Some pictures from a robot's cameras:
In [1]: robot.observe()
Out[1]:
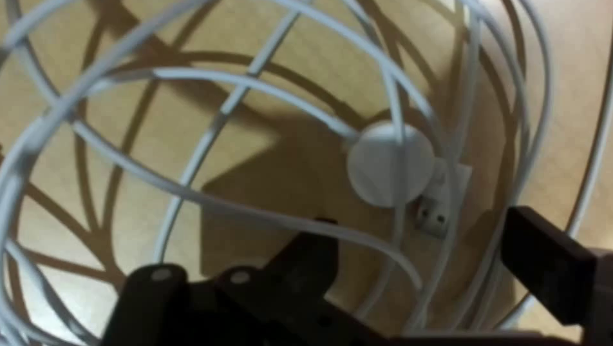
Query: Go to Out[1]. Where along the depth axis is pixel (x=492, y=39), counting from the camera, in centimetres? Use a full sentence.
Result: Seen from the camera, pixel (x=492, y=39) lies at a depth of 16.1 cm.
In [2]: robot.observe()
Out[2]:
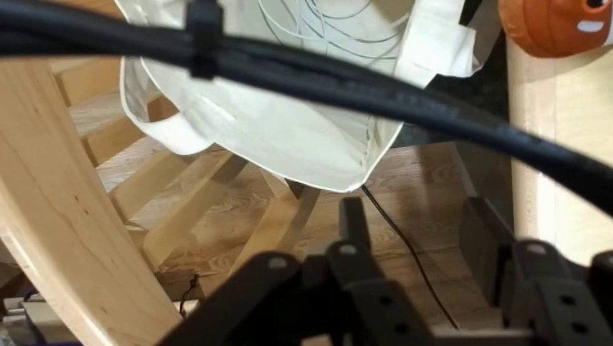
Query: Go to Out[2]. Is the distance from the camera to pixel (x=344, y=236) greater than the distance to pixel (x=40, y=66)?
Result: No.
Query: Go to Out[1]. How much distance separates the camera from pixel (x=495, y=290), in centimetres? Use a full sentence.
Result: Measured from the camera, pixel (x=495, y=290) is 17.1 cm away.
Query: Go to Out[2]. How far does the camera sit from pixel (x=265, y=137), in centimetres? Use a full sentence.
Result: The depth of pixel (x=265, y=137) is 35.3 cm.
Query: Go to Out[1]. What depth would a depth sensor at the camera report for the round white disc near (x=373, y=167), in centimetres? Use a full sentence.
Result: The distance between the camera and the round white disc near (x=373, y=167) comes out to 15.6 cm.
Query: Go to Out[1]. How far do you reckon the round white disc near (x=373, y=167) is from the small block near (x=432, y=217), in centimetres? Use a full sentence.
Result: Measured point to point, the round white disc near (x=373, y=167) and the small block near (x=432, y=217) are 2.9 cm apart.
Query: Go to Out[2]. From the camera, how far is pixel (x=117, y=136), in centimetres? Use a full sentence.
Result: From where the picture was taken, pixel (x=117, y=136) is about 37.5 cm away.
